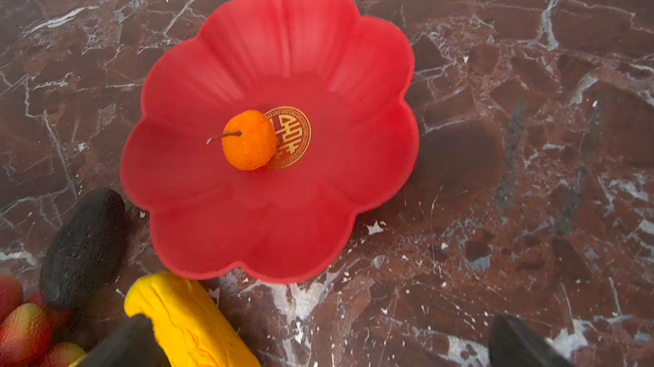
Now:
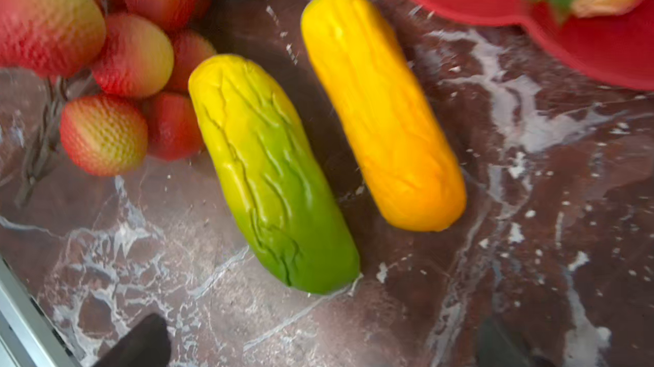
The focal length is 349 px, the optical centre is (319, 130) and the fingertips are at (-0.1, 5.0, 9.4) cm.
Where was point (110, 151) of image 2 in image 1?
out of view
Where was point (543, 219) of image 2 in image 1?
[324, 365]
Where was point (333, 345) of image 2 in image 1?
out of view
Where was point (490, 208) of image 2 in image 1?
out of view
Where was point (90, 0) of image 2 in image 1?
out of view
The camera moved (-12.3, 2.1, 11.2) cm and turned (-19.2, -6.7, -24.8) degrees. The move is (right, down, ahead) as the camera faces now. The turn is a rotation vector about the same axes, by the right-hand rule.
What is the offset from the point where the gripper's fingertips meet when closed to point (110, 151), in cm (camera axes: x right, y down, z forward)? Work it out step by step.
Same point in image 1: out of view, so can't triangulate
Estimated depth ≈ 15.8 cm
Right of the camera = (x − centre x) × depth ÷ focal length = (110 − 319) × 15.8 ÷ 349 = -9.5 cm
Down from the camera = (y − centre y) × depth ÷ focal length = (151 − 130) × 15.8 ÷ 349 = 1.0 cm
Offset = (right, down, depth) − fingertips = (-9.5, 1.0, 15.8) − (-0.1, 5.0, 9.4) = (-9.4, -4.0, 6.4) cm
Would the fingertips close on that exact spot? no
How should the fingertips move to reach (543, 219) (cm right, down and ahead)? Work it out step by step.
Same point in image 1: (324, 365)
Lens distortion: small
Corrected for the turn = (324, 365) rotated by (19.2, 6.7, 24.8) degrees = (298, 216)
Shift in x = 298 − 543 = -245 px
Pixels from centre = 298 − 319 = -21 px
Depth = (focal length × move right − pixels from centre × move ahead) ÷ shift = (349 × (-12.3) − (-21) × 11.2) ÷ (-245) = (-4292.7 − (-235.2)) ÷ (-245) = -4057.5 ÷ (-245) = 16.6 cm
Right of the camera ≈ 10.7 cm
Down from the camera ≈ 4.0 cm
Offset = (right, down, depth) − fingertips = (10.7, 4.0, 16.6) − (-0.1, 5.0, 9.4) = (10.8, -1.0, 7.2) cm
Would the fingertips close on that exact spot? no
